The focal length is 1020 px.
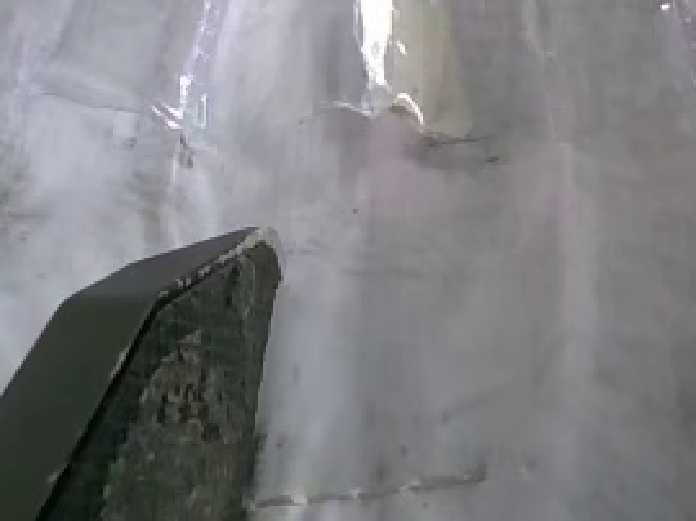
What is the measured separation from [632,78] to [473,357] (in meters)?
0.04

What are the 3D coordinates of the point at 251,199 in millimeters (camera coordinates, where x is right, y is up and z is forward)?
(-10, 7, 111)

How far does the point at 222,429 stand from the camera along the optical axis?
0.09 m

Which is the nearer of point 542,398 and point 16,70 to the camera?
point 542,398

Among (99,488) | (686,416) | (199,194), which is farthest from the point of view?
(199,194)

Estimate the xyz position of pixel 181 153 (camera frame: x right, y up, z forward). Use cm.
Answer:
(-1.8, 1.2, 11.4)

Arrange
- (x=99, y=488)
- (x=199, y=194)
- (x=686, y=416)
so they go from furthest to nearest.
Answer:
(x=199, y=194), (x=686, y=416), (x=99, y=488)

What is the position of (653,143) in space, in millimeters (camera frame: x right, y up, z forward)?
(34, 13, 109)

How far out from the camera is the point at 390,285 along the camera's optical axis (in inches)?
4.05

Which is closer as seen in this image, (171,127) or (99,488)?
(99,488)

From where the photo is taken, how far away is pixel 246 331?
9.5cm

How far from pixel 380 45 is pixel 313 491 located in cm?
5.6

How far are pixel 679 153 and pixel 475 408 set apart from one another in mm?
38

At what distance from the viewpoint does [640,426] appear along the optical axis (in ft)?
0.29

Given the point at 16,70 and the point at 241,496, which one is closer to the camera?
the point at 241,496

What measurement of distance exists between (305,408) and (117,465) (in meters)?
0.03

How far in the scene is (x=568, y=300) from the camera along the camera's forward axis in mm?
99

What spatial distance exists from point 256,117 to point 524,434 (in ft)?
0.16

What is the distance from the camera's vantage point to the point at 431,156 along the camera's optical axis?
0.366ft

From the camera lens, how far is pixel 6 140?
4.43 inches

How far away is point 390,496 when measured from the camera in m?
0.09

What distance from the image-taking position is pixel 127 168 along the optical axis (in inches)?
4.42
